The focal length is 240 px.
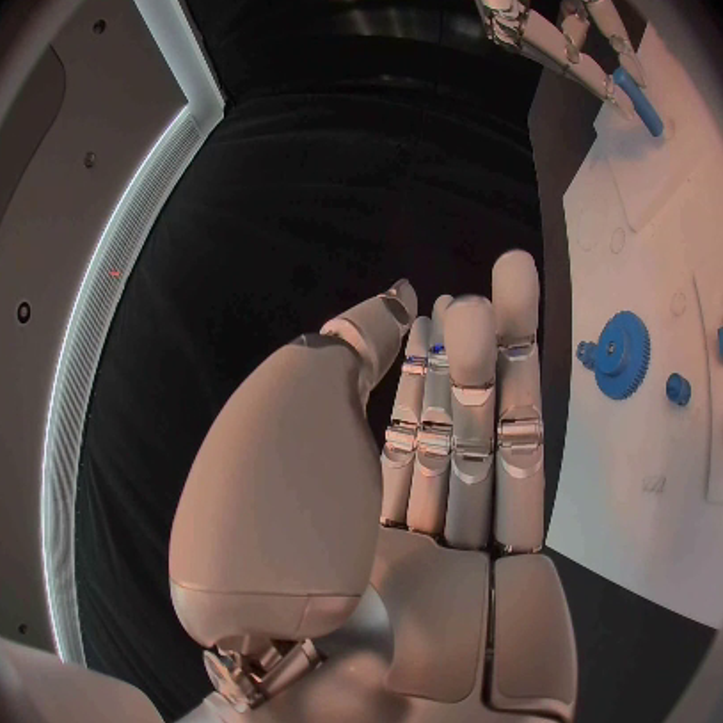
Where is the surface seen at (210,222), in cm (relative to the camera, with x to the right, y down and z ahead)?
(-59.6, -45.3, 80.4)

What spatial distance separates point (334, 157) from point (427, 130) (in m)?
0.371

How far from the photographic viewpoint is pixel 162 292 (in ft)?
2.476

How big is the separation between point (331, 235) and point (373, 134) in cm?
44.8

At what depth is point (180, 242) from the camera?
0.807 metres

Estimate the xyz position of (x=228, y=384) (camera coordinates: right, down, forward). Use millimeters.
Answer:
(-380, 47, 628)

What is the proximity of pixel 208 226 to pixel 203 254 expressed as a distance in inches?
4.62

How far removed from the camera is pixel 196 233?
2.631 feet

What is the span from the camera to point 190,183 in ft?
2.997

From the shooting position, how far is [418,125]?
2.601 ft

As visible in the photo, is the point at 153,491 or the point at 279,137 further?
the point at 279,137

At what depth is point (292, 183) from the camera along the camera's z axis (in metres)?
0.789

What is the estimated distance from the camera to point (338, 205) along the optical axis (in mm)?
731

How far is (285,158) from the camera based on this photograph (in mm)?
838

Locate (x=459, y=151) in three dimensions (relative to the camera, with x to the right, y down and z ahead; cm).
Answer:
(35.4, -62.3, 73.1)

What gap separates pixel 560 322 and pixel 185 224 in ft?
4.126

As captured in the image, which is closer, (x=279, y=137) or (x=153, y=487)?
(x=153, y=487)

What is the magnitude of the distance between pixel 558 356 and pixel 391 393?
14.42 inches

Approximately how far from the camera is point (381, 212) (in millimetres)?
701

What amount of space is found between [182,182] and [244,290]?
0.848 meters
